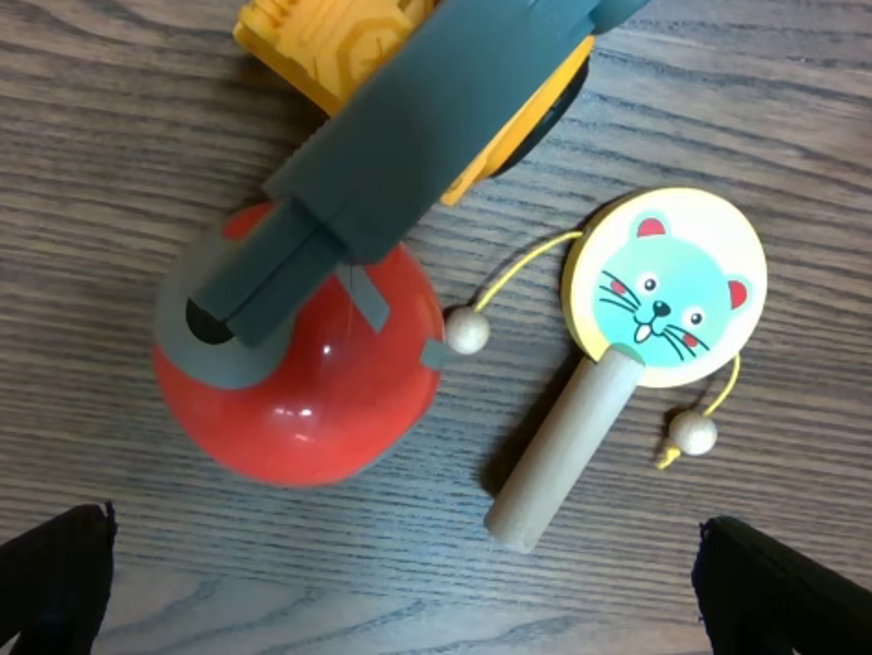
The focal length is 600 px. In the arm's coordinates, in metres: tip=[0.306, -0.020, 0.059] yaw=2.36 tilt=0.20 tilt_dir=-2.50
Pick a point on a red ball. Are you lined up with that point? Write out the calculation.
Red ball: at (297, 430)
Going straight down, the gripper lands at: (400, 384)
Gap right in the picture ≈ -0.018 m
Gap up in the picture ≈ 0.013 m (measured in the arm's xy plane; from this camera angle, the point appears below the landing spot)
Picture right, in the arm's axes = (cos(yaw), sin(yaw)) = (cos(2.36), sin(2.36)) = (-0.710, 0.704)
Picture up, in the arm's axes = (-sin(yaw), cos(yaw)) = (-0.704, -0.710)
Move = gap right · picture right + gap up · picture up = -0.018 · (-0.710, 0.704) + 0.013 · (-0.704, -0.710) = (0.004, -0.022) m
Goal = tip + move = (0.306, -0.020) + (0.004, -0.022) = (0.310, -0.042) m
Distance to move = √(0.004² + (-0.022)²) = 0.022 m
Lined up (within 0.02 m)? 0.022 ≥ 0.02, so no
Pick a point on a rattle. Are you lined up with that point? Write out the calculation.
Rattle: at (666, 266)
Going straight down, the gripper lands at: (400, 384)
Gap right in the picture ≈ 0.065 m
Gap up in the picture ≈ 0.034 m
Picture right, in the arm's axes = (cos(yaw), sin(yaw)) = (cos(2.36), sin(2.36)) = (-0.710, 0.704)
Picture up, in the arm's axes = (-sin(yaw), cos(yaw)) = (-0.704, -0.710)
Move = gap right · picture right + gap up · picture up = 0.065 · (-0.710, 0.704) + 0.034 · (-0.704, -0.710) = (-0.070, 0.022) m
Goal = tip + move = (0.306, -0.020) + (-0.070, 0.022) = (0.236, 0.002) m
Distance to move = √((-0.070)² + 0.022²) = 0.073 m
Lined up (within 0.02 m)? 0.073 ≥ 0.02, so no
